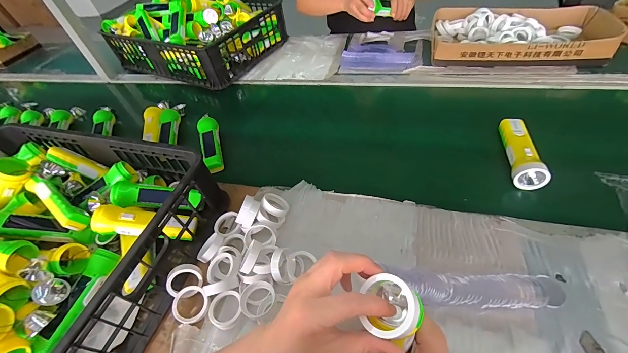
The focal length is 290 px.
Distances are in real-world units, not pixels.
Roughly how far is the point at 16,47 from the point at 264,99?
0.86 metres

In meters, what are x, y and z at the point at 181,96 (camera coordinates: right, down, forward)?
(-0.424, -0.257, 0.912)

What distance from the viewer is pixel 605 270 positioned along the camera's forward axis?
1.320 ft

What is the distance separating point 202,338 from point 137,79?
87.4cm

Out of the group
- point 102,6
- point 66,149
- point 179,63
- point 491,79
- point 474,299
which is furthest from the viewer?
point 102,6

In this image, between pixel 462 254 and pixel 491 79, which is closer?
pixel 462 254

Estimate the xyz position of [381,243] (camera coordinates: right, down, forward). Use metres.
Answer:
(0.113, 0.111, 0.476)

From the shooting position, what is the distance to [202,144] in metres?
0.66

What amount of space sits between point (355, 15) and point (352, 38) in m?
0.17

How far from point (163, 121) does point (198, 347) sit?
540mm

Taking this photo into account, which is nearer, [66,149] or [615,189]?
[615,189]

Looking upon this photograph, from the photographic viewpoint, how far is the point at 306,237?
501 millimetres

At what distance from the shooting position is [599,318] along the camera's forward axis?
37.0 cm

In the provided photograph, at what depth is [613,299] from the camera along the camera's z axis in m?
0.38

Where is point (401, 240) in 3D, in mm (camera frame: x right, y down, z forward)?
(145, 106, 473)

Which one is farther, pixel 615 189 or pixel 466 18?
pixel 466 18

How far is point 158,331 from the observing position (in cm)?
42.4

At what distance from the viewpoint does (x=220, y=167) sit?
2.072ft

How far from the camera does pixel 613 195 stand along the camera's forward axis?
46.1cm

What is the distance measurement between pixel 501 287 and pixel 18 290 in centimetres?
68.6

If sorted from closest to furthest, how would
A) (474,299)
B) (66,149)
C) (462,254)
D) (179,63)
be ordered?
(474,299), (462,254), (66,149), (179,63)

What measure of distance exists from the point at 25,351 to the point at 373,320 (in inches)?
18.10

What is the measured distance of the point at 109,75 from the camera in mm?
897
